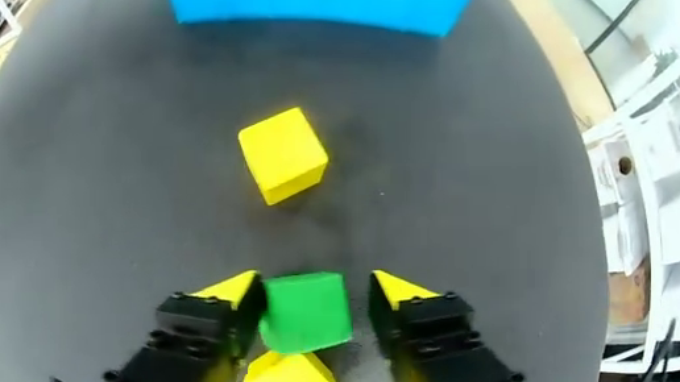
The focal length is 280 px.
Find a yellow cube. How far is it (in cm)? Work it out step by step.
Position in the image: (285, 157)
Edge pixels: (250, 170), (317, 139)
Apparent size = sqrt((317 - 250)^2 + (170 - 139)^2) = 74 px
Physical size: about 3.1 cm
Distance = focal length * physical size / apparent size = 280 * 3.1 / 74 = 11.7 cm
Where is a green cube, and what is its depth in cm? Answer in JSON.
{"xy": [306, 319], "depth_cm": 9.1}
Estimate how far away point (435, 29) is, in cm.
18.6
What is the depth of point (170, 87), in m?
0.151
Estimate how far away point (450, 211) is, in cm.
14.3
